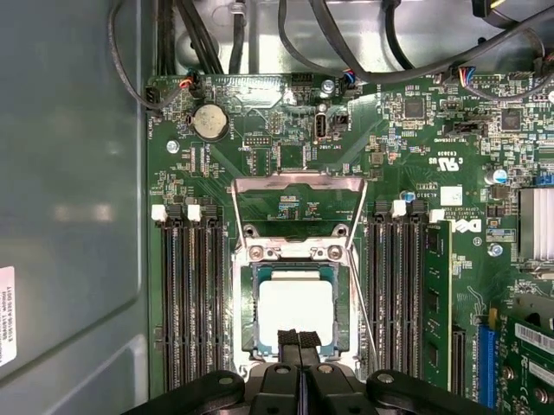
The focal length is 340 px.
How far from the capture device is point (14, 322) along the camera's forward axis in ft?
0.36

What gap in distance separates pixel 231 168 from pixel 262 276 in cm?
6.8

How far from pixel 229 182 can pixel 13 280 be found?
12.1 cm

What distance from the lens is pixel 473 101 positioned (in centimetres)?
20.4

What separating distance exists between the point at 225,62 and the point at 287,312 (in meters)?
0.16

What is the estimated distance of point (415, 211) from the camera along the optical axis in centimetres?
19.0

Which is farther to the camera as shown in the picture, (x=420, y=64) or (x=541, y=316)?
(x=420, y=64)

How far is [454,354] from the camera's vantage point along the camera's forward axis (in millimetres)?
196

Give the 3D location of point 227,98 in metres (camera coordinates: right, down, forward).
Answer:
(-0.030, -0.069, 0.208)

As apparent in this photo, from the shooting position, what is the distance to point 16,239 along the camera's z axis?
4.34 inches

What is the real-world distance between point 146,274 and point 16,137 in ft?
0.38

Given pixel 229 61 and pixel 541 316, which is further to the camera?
pixel 229 61

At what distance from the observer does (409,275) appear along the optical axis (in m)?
0.20

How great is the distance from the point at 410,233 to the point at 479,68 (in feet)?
0.38

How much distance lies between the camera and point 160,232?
0.21 meters

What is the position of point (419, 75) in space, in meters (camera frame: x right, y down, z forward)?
(0.083, -0.080, 0.198)

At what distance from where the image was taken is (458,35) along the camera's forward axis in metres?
0.22

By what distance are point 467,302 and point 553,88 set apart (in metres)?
0.14

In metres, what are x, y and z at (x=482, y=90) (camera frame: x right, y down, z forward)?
(0.124, -0.073, 0.204)

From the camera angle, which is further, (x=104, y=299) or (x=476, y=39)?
(x=476, y=39)

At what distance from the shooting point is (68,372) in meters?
0.14
